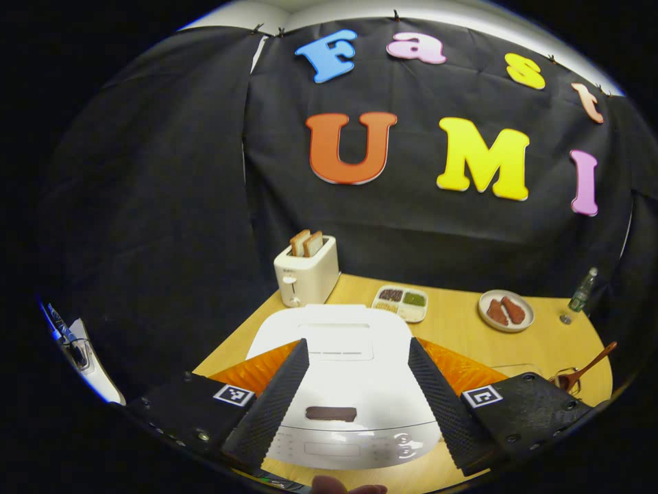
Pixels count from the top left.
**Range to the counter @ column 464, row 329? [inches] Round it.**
17

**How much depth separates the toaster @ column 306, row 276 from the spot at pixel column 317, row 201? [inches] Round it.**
10

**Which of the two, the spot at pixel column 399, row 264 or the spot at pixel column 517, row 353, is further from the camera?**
spot at pixel column 399, row 264

